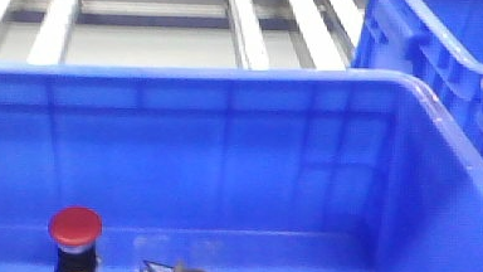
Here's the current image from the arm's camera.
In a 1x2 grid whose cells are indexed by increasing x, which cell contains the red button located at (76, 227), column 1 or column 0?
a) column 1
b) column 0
b
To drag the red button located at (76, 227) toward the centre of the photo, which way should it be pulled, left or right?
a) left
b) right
b
